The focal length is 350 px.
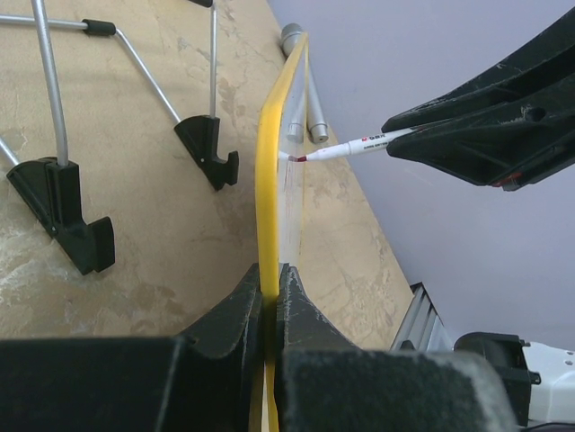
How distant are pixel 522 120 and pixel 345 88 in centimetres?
51.6

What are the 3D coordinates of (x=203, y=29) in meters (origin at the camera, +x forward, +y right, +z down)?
(0.436, -0.113, -0.238)

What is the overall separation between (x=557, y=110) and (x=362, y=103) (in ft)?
1.652

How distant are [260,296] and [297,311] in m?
0.017

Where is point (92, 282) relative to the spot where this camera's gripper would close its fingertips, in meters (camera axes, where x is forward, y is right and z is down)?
(0.064, -0.114, 0.014)

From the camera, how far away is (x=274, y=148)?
9.1cm

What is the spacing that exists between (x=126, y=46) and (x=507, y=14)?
562 mm

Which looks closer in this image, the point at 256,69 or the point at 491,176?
the point at 491,176

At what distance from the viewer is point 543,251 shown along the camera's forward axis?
1.910ft

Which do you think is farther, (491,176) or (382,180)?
(382,180)

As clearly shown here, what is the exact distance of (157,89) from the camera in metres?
0.320

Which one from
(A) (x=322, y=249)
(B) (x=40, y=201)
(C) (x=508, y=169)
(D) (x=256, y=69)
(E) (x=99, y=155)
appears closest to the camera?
(B) (x=40, y=201)

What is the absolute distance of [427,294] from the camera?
679mm

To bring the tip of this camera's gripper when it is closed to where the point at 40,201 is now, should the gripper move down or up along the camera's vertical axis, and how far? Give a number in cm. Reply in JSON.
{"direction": "up", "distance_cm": 3.4}

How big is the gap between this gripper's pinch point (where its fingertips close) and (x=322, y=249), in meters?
0.308

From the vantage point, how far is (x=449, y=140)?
0.215 meters

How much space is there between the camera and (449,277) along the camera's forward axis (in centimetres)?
65.7

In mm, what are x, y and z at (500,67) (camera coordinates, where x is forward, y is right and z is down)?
(212, 127, -92)

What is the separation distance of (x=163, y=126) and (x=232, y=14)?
0.303 m

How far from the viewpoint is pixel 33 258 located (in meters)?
0.192

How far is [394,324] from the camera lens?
0.534 meters

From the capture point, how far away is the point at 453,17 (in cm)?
57.5

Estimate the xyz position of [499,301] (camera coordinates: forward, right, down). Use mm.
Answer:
(628, 372, 150)

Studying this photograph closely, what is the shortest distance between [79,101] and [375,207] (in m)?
0.545

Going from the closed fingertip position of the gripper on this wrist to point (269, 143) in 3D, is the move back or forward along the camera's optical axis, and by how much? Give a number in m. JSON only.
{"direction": "back", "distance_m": 0.057}

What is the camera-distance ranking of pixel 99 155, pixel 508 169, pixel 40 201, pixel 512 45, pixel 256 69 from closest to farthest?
pixel 40 201 → pixel 508 169 → pixel 99 155 → pixel 256 69 → pixel 512 45

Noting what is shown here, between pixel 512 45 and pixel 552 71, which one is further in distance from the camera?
pixel 512 45
